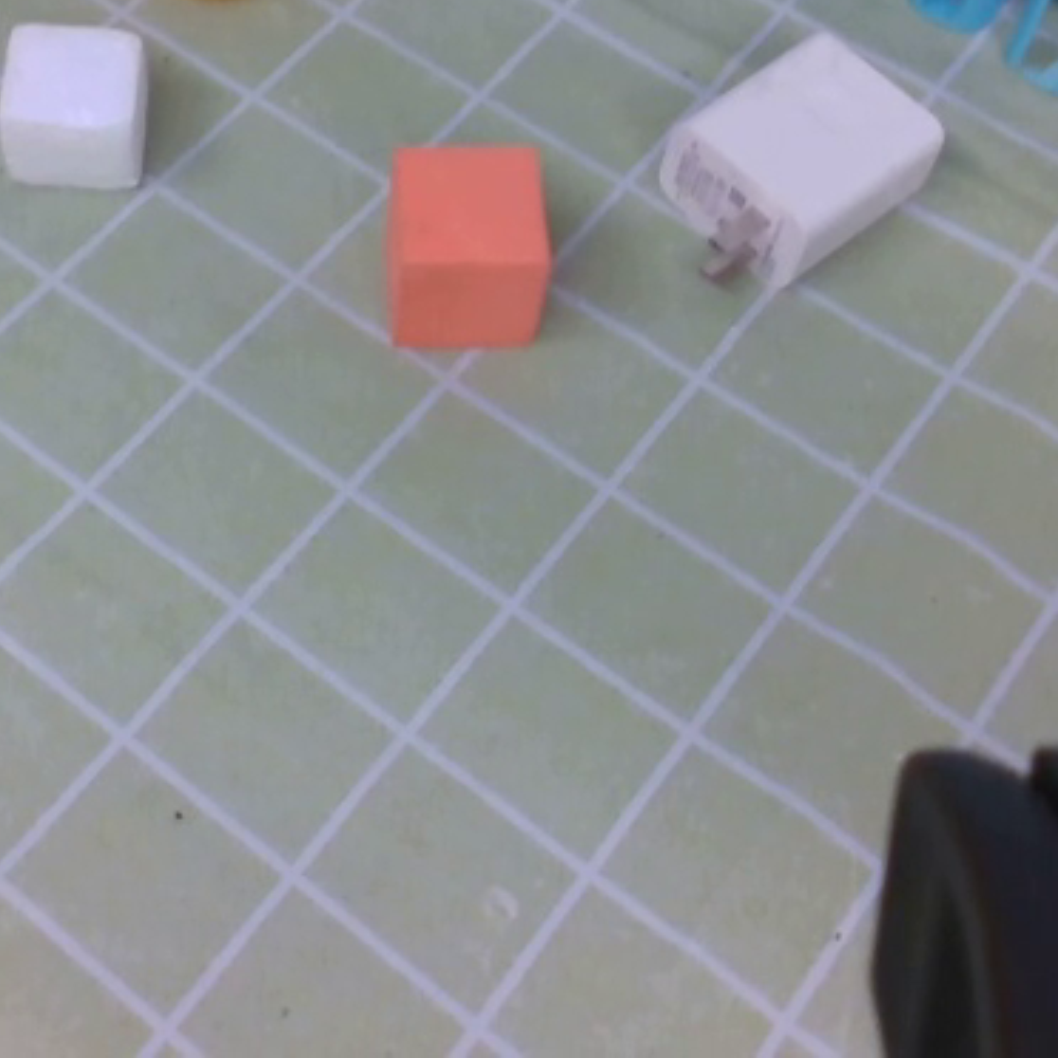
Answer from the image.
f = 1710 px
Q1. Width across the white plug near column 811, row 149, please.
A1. 0.063 meters

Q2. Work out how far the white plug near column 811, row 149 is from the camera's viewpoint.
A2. 0.448 meters

